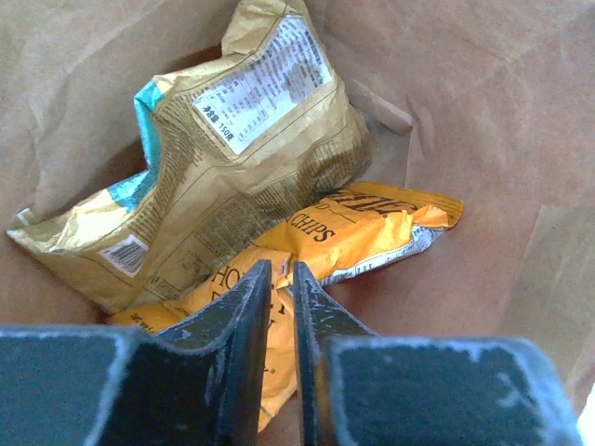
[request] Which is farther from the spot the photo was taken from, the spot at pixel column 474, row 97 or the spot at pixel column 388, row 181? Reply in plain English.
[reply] Between the spot at pixel column 474, row 97 and the spot at pixel column 388, row 181, the object deeper in the scene is the spot at pixel column 388, row 181.
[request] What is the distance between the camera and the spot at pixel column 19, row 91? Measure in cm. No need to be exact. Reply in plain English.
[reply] From where the picture was taken, the spot at pixel column 19, row 91 is about 17 cm away.
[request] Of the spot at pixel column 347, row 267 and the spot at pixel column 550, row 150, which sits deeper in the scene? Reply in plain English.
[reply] Between the spot at pixel column 550, row 150 and the spot at pixel column 347, row 267, the one that lies farther from the camera is the spot at pixel column 347, row 267.
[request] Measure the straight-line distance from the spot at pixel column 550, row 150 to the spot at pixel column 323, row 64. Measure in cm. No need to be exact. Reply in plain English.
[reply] distance from the spot at pixel column 550, row 150 to the spot at pixel column 323, row 64 is roughly 15 cm
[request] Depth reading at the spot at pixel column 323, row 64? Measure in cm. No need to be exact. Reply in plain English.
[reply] The camera sees the spot at pixel column 323, row 64 at a depth of 25 cm.
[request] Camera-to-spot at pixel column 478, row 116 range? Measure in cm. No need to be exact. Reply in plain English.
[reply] The picture puts the spot at pixel column 478, row 116 at a depth of 22 cm.
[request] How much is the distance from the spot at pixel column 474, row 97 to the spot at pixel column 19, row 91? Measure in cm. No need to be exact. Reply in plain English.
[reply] Going straight from the spot at pixel column 474, row 97 to the spot at pixel column 19, row 91 covers 24 cm.
